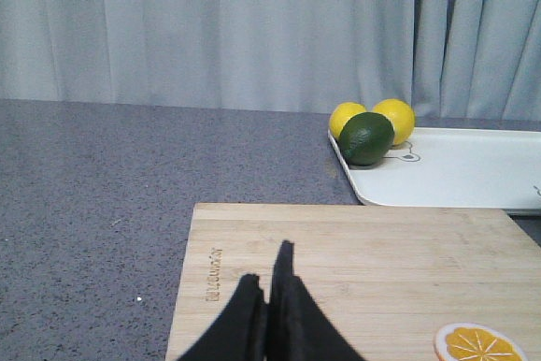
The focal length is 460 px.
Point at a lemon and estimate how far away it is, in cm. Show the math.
Position in the image: (396, 109)
Opposite edges: (385, 100), (409, 135)
Size in the image = sqrt((409 - 385)^2 + (135 - 100)^2) = 42 px
Physical size ≈ 6.2 cm
Depth = focal length * physical size / size in the image = 460 * 6.2 / 42 = 67.9 cm
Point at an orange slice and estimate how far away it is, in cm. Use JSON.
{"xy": [476, 353], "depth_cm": 30.7}
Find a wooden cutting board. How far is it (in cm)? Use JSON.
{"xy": [391, 273], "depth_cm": 38.5}
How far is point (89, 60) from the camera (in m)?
0.770
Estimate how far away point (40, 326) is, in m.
0.332
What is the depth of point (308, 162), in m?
0.633
